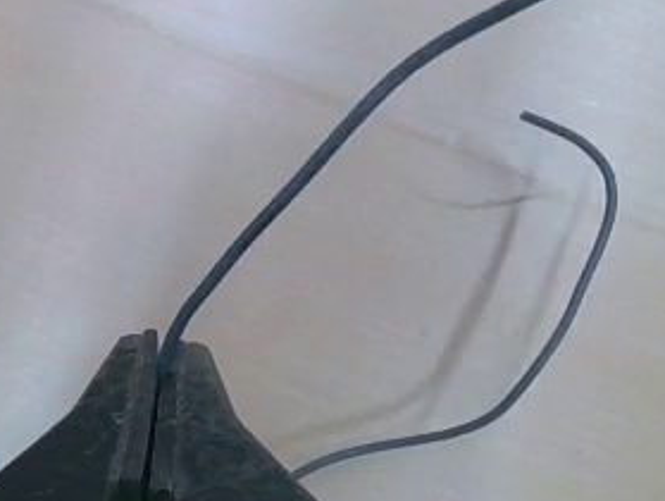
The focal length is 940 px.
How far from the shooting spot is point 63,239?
190 mm

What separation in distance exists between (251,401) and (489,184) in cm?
6.8

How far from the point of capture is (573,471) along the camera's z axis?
0.203 metres

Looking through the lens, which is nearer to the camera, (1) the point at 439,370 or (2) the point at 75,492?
(2) the point at 75,492

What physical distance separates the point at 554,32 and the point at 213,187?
0.079 meters

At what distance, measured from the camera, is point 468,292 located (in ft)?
0.660

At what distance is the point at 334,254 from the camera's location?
198mm

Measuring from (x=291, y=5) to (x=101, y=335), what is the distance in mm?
80

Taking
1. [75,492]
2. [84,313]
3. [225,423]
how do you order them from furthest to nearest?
[84,313] > [225,423] > [75,492]

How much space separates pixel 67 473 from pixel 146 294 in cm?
10.6

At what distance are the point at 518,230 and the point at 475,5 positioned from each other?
4.8 cm

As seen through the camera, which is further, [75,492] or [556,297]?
[556,297]

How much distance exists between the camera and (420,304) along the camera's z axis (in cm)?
20.0

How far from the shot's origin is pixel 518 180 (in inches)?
7.99

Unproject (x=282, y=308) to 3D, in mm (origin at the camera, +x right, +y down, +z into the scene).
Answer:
(-11, 12, 196)

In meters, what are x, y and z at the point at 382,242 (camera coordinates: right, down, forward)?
(0.010, -0.002, 0.199)

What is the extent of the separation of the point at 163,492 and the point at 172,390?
32 millimetres

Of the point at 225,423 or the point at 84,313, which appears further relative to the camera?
the point at 84,313

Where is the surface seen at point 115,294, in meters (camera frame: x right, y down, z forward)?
(-0.045, 0.009, 0.191)

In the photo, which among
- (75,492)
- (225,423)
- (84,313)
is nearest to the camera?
(75,492)

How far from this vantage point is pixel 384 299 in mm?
199

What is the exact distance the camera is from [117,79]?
0.630 ft

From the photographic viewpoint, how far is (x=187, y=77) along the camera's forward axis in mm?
194
